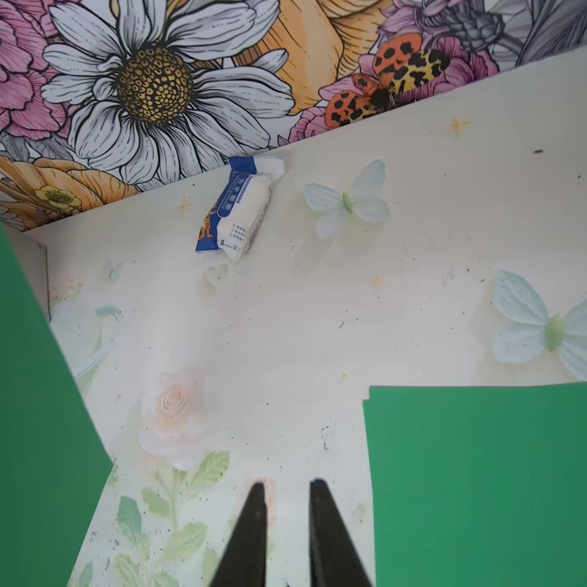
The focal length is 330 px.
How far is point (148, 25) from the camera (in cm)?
33.9
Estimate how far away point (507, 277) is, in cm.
31.8
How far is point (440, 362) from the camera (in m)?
0.315
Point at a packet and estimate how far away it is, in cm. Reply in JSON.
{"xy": [235, 216], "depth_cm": 40.9}
